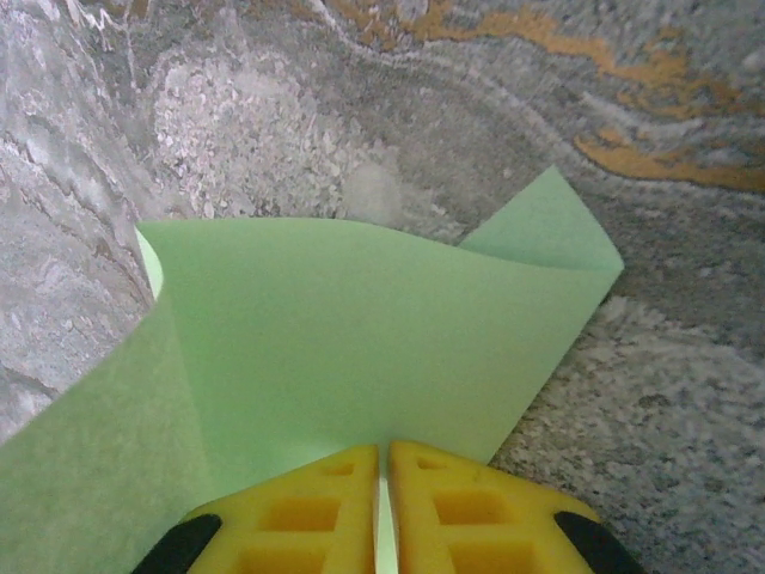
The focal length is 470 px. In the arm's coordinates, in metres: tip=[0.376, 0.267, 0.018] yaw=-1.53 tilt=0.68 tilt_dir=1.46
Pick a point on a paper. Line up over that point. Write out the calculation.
Paper: pixel (299, 340)
Going straight down, the gripper lands at: (392, 461)
Gap right in the picture ≈ -0.015 m
Gap up in the picture ≈ 0.027 m
Picture right, in the arm's axes = (cos(yaw), sin(yaw)) = (cos(-1.53), sin(-1.53)) = (0.041, -0.999)
Picture up, in the arm's axes = (-sin(yaw), cos(yaw)) = (0.999, 0.041)
Move = gap right × picture right + gap up × picture up = -0.015 × (0.041, -0.999) + 0.027 × (0.999, 0.041) = (0.026, 0.016) m
New position = tip + move = (0.376, 0.267) + (0.026, 0.016) = (0.402, 0.283) m
Length of the move = √(0.026² + 0.016²) = 0.031 m
Already lined up (within 0.02 m)? 0.031 ≥ 0.02, so no
